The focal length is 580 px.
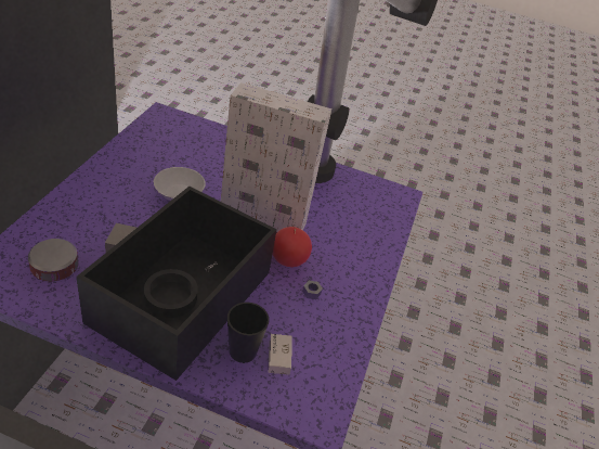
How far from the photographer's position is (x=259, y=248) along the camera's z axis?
1.03m

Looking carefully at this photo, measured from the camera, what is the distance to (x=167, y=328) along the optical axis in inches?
34.33

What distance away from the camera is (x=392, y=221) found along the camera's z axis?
133.9 cm

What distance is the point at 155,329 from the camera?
885 mm

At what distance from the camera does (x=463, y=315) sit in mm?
2211

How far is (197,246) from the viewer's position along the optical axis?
1.17 metres

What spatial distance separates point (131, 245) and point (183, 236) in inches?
7.14

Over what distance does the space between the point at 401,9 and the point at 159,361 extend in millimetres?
890

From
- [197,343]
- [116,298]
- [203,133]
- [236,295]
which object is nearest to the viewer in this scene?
[116,298]

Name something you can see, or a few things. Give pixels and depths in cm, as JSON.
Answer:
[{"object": "can", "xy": [53, 259], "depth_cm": 104.5}, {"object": "cup", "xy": [246, 323], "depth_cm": 99.8}, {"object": "bowl", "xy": [178, 181], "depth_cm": 131.1}, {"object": "box", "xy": [272, 155], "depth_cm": 112.8}]

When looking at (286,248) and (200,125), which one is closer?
(286,248)

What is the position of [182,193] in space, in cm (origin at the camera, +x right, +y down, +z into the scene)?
(-22.5, -5.9, 110.9)

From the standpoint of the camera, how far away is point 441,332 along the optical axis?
83.82 inches

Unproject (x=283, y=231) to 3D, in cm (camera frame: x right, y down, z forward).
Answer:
(-3.2, 1.4, 114.8)

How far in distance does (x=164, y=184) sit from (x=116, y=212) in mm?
128

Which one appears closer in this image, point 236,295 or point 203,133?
point 236,295

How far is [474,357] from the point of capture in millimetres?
2068

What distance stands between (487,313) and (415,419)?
1.960ft
